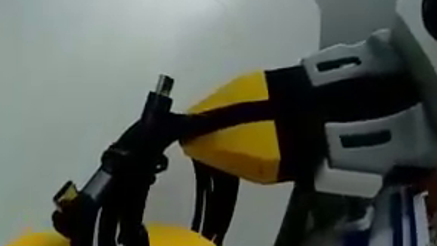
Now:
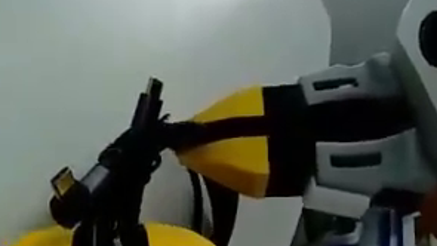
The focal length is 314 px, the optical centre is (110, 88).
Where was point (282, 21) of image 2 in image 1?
[265, 19]
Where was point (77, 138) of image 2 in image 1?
[67, 152]
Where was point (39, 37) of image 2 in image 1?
[26, 66]
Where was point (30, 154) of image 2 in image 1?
[26, 169]
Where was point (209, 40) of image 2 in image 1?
[189, 49]
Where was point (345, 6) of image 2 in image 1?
out of view
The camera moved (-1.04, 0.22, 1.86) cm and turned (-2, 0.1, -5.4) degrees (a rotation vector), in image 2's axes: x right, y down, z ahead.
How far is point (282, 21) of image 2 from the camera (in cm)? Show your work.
In image 1: (265, 19)
Lens distortion: too large to triangulate
Estimated depth ~ 45.0 cm
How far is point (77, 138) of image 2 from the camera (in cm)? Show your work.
In image 1: (67, 152)
Lens distortion: small
Without the rotation = (67, 152) rotated by (2, -0.1, 5.4) degrees = (61, 136)
Disparity in x = 61 - 77 = -16 px
Pixels from centre = 61 - 110 = -49 px
Depth = (focal length * move right - pixels from centre * move ahead) / disparity = (314 * (-1.04) - (-49) * 1.86) / (-16) = (-326.56 - (-91.14)) / (-16) = -235.42 / (-16) = 14.7 cm
